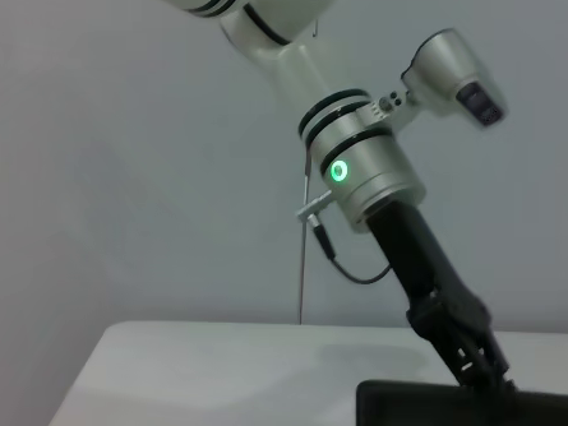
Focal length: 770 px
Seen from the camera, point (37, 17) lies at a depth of 739 mm.
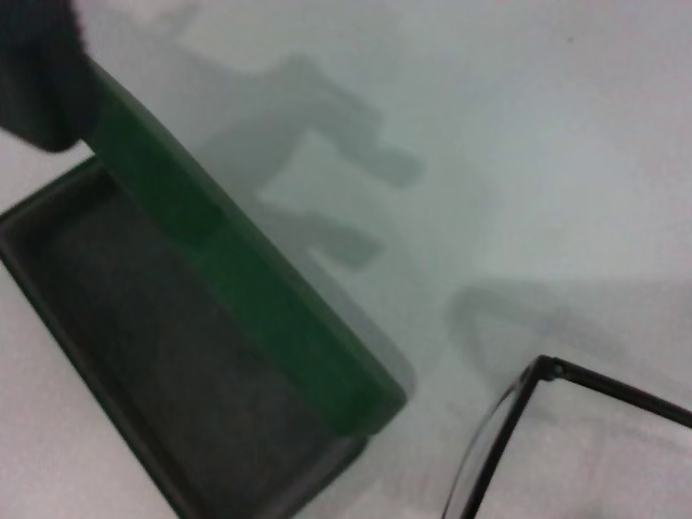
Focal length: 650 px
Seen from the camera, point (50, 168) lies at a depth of 263 mm.
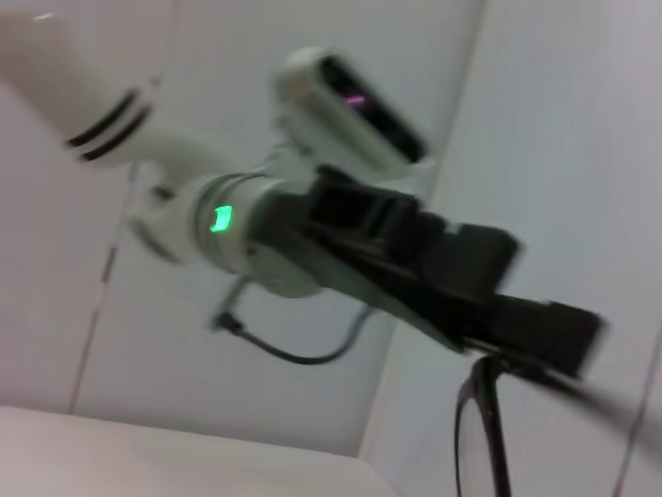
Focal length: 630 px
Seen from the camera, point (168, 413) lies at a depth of 734 mm.
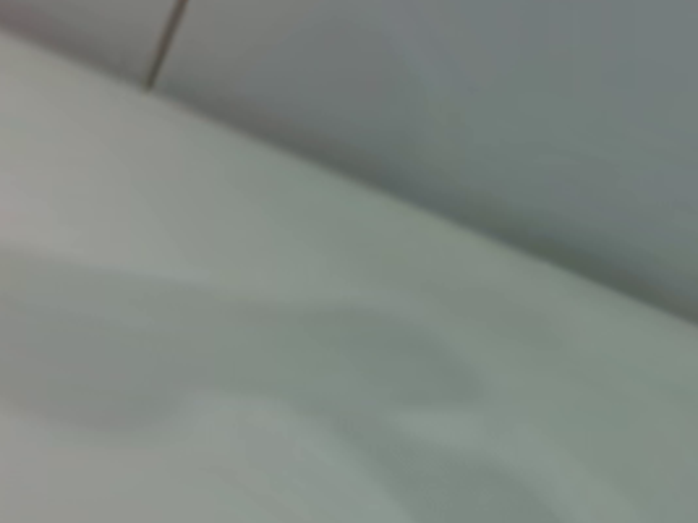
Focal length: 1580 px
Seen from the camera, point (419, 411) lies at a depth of 464 mm.
